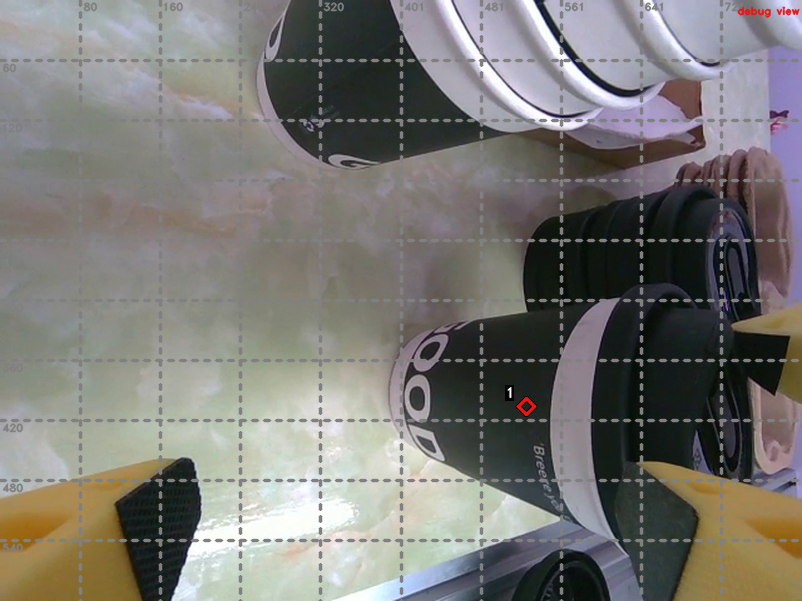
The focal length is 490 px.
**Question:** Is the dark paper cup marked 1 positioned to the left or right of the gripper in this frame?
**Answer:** right

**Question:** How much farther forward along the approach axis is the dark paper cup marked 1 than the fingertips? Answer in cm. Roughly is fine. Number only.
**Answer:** 5

